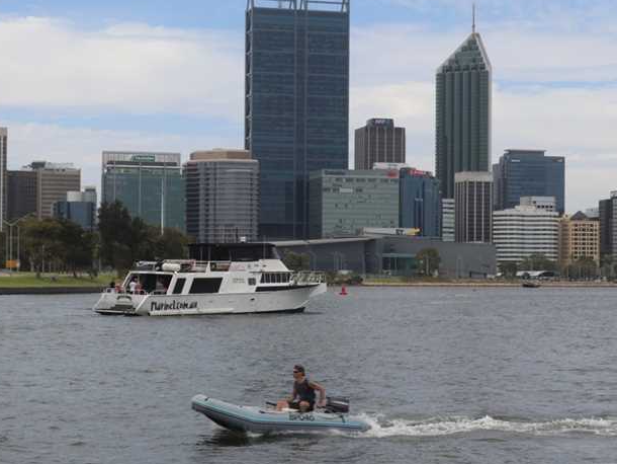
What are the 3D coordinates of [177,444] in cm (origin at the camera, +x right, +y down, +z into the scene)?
(-497, 804, 4327)

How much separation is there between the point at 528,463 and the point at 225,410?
38.4 ft

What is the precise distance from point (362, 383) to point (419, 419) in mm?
14670

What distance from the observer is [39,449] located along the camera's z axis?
1672 inches

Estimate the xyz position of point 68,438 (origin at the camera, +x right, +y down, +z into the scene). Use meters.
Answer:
(-9.39, 8.06, 44.74)

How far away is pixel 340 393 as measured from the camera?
5986cm

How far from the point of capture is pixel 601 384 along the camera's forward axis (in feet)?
211

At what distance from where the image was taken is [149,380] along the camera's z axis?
6455 centimetres

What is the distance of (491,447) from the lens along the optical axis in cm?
4304

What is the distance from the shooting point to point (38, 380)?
64.5 meters

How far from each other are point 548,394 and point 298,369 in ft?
65.5

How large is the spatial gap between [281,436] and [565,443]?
1106cm

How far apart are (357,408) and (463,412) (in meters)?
4.98

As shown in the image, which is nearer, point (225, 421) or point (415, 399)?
point (225, 421)

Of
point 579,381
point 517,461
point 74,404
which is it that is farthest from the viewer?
point 579,381

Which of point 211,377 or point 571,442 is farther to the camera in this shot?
point 211,377

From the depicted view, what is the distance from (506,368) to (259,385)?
62.3 feet

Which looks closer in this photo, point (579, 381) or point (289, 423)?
point (289, 423)

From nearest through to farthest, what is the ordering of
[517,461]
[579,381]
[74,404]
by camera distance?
[517,461], [74,404], [579,381]

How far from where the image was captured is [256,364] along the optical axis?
74.0m

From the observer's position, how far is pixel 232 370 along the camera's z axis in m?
70.1

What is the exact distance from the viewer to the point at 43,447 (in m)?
42.9

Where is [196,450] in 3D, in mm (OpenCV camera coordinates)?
(-4127, 8059, 42115)
